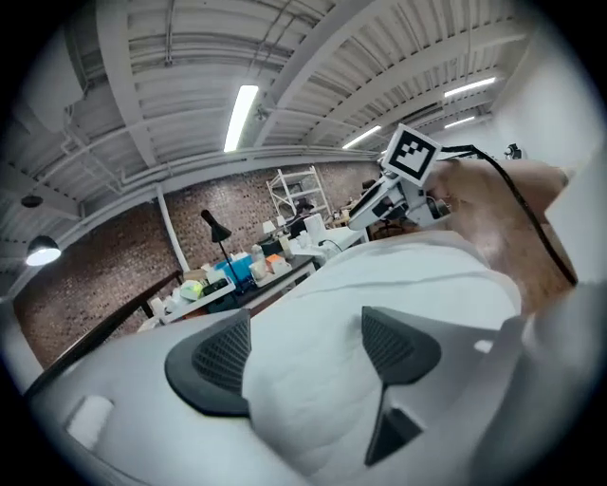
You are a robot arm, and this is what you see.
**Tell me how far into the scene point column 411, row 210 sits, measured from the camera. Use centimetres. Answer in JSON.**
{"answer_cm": 19.8}

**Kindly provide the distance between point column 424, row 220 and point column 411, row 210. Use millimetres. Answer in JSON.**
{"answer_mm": 35}

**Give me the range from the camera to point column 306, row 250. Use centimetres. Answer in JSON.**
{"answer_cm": 108.5}

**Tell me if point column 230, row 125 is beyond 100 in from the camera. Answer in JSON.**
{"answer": false}

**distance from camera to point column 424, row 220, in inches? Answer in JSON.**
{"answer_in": 7.9}

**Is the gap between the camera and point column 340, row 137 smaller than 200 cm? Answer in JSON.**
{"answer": false}

